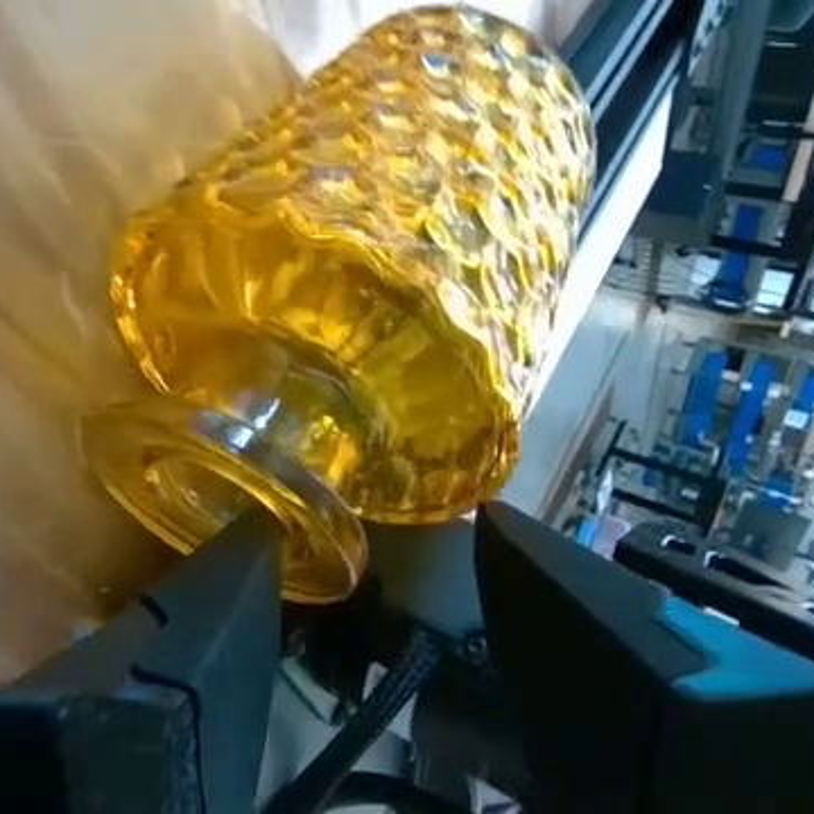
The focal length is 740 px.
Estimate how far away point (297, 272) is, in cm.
10.0
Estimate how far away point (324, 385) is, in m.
0.104
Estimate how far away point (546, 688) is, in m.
0.084
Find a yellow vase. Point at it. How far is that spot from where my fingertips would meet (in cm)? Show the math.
Where the fingertips would meet: at (391, 533), depth: about 10.9 cm
Yellow vase: at (338, 272), depth: about 9.8 cm
Ahead = object depth - fingertip depth = 9.8 - 10.9 = -1.1 cm
Right of the fingertips: about -0.8 cm
Down from the fingertips: about -3.7 cm
Distance = sqrt(ahead^2 + right^2 + down^2) = sqrt((-1.1)^2 + (-0.8)^2 + (-3.7)^2) = 3.9 cm
